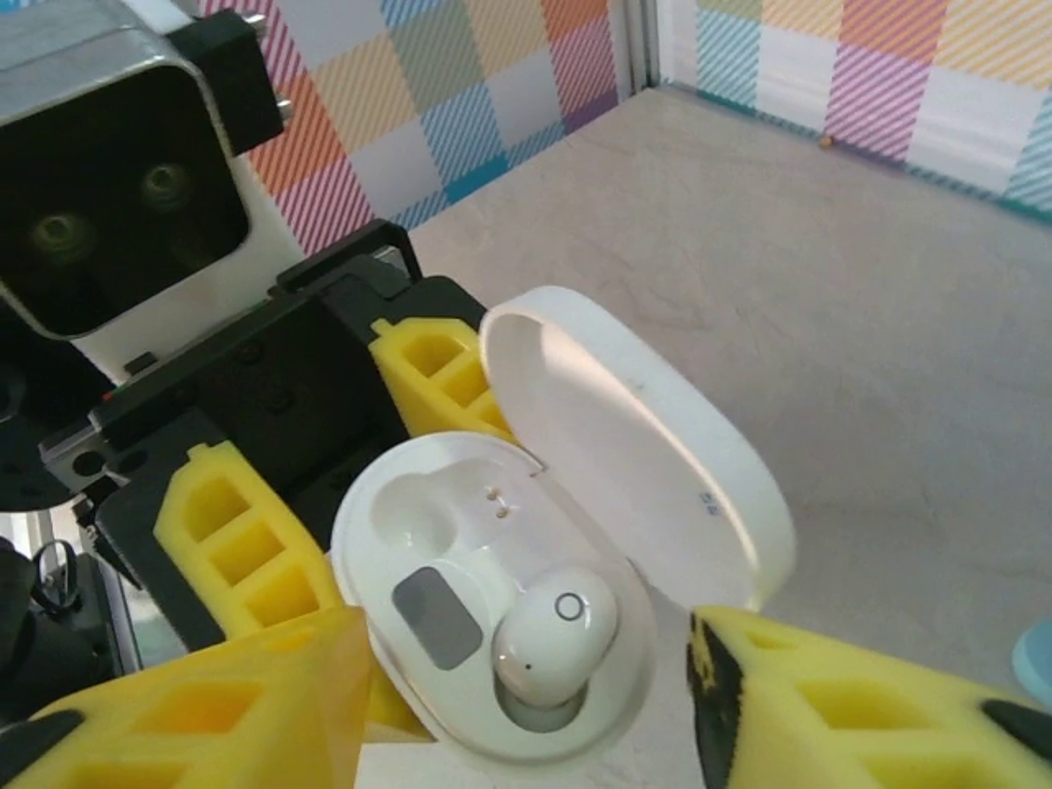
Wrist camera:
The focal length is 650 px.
Input: Which vertical direction in the frame gets the white charging case @ (633, 477) over to the white earbud?
Output: down
Input: The white earbud narrower than 40 mm? (Y/N)
Output: Y
